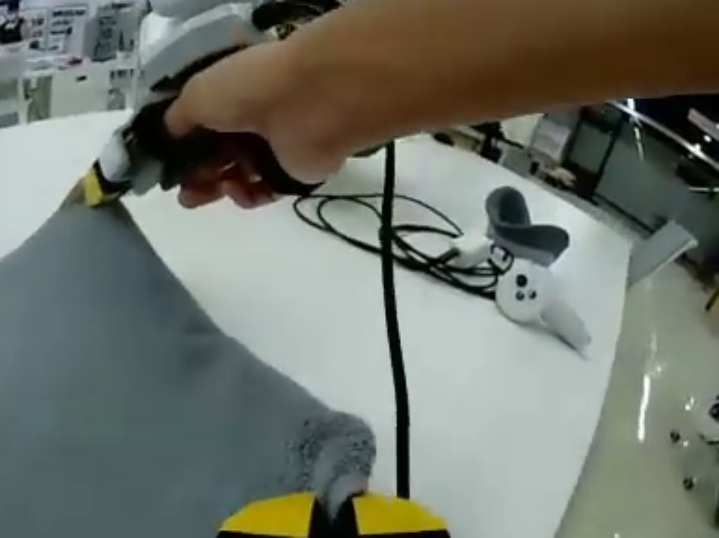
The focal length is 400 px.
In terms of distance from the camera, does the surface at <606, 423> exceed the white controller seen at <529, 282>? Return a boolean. True
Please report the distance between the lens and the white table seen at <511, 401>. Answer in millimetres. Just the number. 316
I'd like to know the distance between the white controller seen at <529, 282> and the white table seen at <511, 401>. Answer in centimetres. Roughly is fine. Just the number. 17
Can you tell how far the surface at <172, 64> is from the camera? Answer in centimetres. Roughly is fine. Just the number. 18
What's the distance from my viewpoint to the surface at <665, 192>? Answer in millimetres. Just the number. 5005
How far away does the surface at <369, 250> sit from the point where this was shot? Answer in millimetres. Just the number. 480
